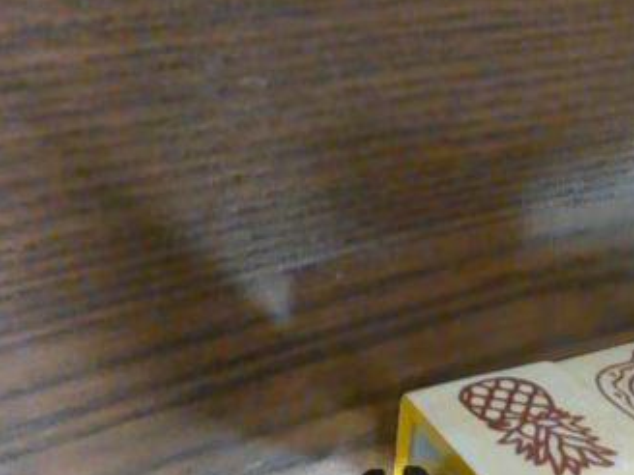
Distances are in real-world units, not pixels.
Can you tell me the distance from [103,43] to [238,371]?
4.4 cm

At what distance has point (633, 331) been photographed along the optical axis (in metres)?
0.116

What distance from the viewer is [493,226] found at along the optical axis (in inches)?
3.75

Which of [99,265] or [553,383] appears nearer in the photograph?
[99,265]

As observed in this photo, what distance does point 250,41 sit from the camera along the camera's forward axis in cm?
7.5

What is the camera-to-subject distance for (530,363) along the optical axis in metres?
0.108

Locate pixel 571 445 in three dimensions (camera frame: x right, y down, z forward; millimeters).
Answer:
(36, 29, 84)

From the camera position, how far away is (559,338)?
10.8cm

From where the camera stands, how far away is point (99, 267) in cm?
7.6

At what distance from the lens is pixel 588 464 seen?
3.16 inches

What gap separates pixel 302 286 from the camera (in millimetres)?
87

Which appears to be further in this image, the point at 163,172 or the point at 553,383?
the point at 553,383

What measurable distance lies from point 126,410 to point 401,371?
0.040 metres

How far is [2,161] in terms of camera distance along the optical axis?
0.229ft

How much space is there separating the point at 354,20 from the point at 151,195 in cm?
3.2

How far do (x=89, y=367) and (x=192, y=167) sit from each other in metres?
0.028

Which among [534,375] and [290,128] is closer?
[290,128]

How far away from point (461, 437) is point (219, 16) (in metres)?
0.062

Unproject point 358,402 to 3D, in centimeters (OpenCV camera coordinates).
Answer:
(0.7, 2.6, 9.6)

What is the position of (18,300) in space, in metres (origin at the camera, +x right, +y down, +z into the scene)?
(-0.033, 0.007, 0.074)

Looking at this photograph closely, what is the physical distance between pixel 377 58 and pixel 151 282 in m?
0.040
